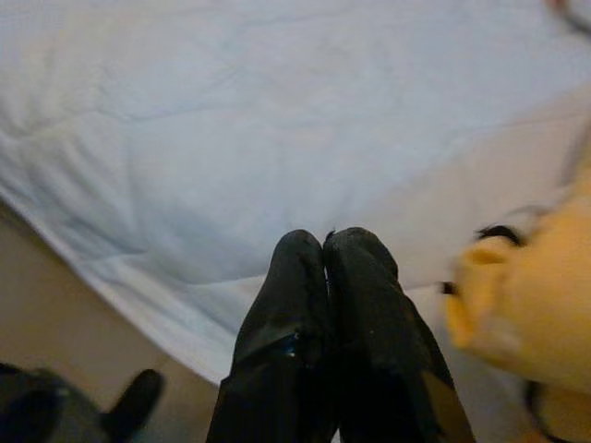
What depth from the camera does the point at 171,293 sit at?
26.5cm

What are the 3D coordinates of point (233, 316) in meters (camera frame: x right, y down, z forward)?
(-0.041, 0.064, 0.244)

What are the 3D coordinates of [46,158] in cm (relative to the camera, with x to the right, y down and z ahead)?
(-19.6, -4.7, 29.3)

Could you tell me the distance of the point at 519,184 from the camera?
0.736 feet

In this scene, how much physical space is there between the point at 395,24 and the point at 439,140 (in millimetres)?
129

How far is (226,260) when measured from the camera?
0.240 meters

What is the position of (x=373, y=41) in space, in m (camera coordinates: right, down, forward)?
(0.063, -0.142, 0.299)

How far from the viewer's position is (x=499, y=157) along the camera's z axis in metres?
0.235

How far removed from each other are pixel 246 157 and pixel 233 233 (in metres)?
0.053

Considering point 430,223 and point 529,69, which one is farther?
point 529,69

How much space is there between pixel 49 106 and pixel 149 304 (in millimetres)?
177

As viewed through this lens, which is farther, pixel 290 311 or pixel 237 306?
pixel 237 306

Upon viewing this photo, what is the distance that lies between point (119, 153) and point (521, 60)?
1.008 ft

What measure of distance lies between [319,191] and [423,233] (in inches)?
2.64

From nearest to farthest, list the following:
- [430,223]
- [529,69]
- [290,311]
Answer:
1. [290,311]
2. [430,223]
3. [529,69]

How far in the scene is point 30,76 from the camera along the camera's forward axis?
12.09 inches

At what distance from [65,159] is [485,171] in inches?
11.81

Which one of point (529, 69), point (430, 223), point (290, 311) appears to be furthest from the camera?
point (529, 69)

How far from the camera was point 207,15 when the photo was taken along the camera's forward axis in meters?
0.321

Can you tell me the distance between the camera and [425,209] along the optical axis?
0.730 feet

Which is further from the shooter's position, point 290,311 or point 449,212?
point 449,212

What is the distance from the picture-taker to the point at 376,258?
0.286 feet

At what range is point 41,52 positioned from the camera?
0.313 meters
